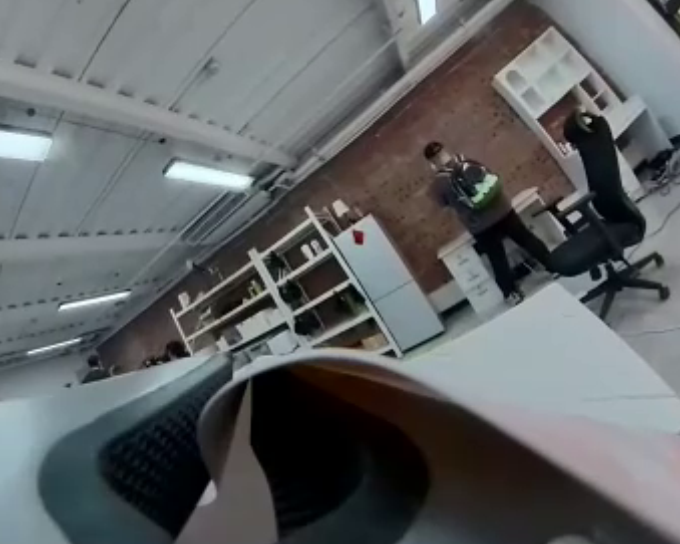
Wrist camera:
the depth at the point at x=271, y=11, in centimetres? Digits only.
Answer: 155.6
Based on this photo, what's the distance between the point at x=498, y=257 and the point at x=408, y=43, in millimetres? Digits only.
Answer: 2449
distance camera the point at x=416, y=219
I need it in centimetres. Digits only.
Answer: 362.8
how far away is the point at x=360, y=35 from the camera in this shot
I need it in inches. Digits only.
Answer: 92.0
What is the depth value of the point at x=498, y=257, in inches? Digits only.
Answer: 110.8
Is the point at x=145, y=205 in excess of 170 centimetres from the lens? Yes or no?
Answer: Yes
